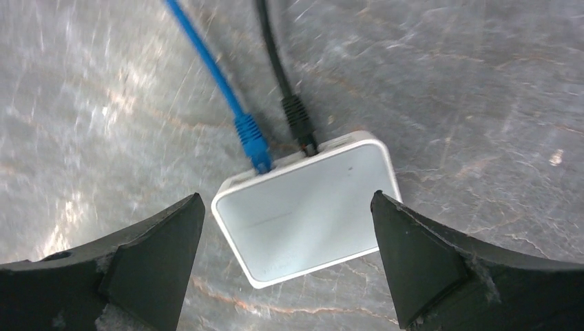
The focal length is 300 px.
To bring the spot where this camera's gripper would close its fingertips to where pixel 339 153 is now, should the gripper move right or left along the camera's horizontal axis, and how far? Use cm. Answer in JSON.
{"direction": "right", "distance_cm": 2.8}

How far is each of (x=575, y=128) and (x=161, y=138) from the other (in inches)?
9.86

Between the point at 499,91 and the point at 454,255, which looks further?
the point at 499,91

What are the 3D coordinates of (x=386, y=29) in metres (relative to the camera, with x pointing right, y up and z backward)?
(0.052, 0.074, -0.161)

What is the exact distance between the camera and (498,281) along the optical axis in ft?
0.203

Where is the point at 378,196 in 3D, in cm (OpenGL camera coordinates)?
(4.2, -1.5, -14.3)

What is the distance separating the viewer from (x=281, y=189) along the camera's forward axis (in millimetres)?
167

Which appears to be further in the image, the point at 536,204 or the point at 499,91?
the point at 536,204

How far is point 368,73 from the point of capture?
168 mm

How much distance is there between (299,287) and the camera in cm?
21.6

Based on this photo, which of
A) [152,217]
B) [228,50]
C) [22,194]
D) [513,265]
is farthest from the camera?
[22,194]

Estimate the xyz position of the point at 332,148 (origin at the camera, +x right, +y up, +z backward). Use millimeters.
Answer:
(23, 10, -163)

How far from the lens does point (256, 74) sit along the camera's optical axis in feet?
0.553

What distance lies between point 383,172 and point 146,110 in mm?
141

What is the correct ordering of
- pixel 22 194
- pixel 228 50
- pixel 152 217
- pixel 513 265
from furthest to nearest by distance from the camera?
pixel 22 194, pixel 228 50, pixel 152 217, pixel 513 265

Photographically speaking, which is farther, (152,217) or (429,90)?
(429,90)

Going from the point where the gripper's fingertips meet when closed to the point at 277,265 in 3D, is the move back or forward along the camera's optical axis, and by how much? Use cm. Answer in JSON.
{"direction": "forward", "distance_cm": 3.3}

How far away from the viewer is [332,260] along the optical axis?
182 mm

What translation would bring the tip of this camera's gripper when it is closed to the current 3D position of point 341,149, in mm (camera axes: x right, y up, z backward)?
(29, 26, -11)

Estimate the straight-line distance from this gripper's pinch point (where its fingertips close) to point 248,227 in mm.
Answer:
39

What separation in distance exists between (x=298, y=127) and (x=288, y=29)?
0.053 metres

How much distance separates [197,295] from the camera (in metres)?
0.219

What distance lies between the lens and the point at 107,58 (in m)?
0.165

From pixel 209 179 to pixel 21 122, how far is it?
4.58 inches

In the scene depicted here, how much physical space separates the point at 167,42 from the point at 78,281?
14.0 centimetres

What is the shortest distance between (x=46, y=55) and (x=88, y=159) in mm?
62

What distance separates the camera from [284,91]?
0.524ft
